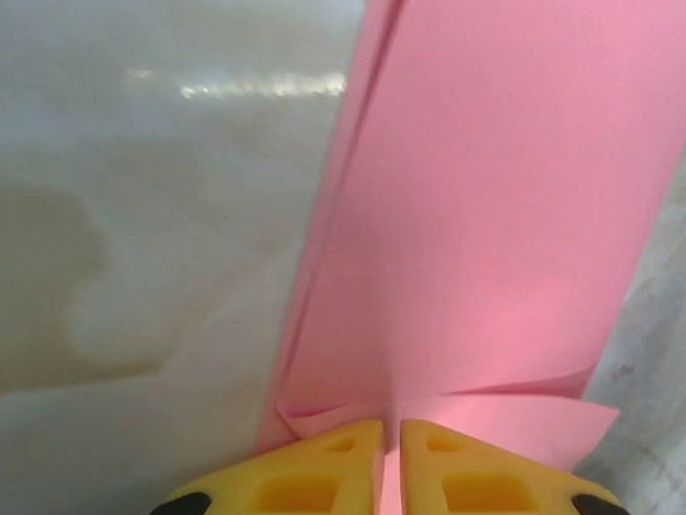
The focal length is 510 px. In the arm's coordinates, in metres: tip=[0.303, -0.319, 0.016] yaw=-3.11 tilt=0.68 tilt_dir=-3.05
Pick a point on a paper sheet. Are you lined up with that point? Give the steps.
Paper sheet: pixel (523, 178)
Spot straight below the gripper: (386, 438)
Error right in the image ≈ 0.032 m
Error up in the image ≈ 0.045 m
Image right, in the arm's axes = (cos(yaw), sin(yaw)) = (cos(-3.11), sin(-3.11)) = (-1.000, -0.032)
Image up, in the arm's axes = (-sin(yaw), cos(yaw)) = (0.032, -1.000)
Move = error right * image right + error up * image up = 0.032 * (-1.000, -0.032) + 0.045 * (0.032, -1.000) = (-0.031, -0.046) m
Goal = tip + move = (0.303, -0.319) + (-0.031, -0.046) = (0.272, -0.365) m
Distance to move = sqrt((-0.031)^2 + (-0.046)^2) = 0.055 m
Lined up (within 0.02 m)? 0.055 >= 0.02, so no
